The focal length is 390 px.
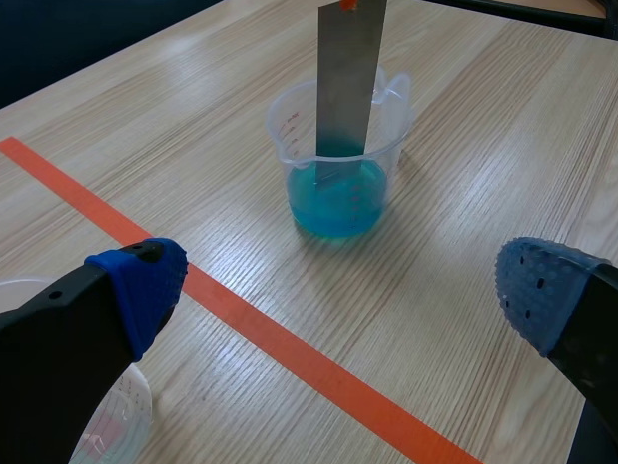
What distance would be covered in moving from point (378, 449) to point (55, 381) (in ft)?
0.566

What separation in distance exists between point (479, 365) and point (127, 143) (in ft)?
1.181

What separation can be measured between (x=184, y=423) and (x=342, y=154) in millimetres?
188

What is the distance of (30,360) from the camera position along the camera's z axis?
6.5 cm

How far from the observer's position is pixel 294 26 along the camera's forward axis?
0.529 m

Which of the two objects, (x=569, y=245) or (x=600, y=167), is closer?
(x=569, y=245)

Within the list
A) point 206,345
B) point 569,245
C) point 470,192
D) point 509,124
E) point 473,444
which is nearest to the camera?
point 473,444

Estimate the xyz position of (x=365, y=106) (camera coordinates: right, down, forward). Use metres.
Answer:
(0.034, -0.075, 0.236)

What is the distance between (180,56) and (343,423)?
0.471 meters

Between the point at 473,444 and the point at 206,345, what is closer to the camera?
the point at 473,444

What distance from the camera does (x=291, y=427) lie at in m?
0.208

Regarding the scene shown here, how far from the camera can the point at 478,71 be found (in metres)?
0.423

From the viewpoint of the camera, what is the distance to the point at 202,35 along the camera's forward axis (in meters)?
0.532

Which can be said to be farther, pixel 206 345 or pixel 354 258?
pixel 354 258

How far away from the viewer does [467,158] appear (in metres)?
0.335

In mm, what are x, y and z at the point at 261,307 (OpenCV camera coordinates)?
(-31, 49, 256)

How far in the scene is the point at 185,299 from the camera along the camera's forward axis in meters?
0.263

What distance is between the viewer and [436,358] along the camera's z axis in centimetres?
22.6

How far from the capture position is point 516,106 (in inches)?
14.88

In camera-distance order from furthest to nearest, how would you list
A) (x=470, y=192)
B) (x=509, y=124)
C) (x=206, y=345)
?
(x=509, y=124)
(x=470, y=192)
(x=206, y=345)

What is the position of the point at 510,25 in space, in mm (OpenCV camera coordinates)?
(252, -258, 489)

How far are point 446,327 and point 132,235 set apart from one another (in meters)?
0.238

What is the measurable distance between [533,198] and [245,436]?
0.265 m
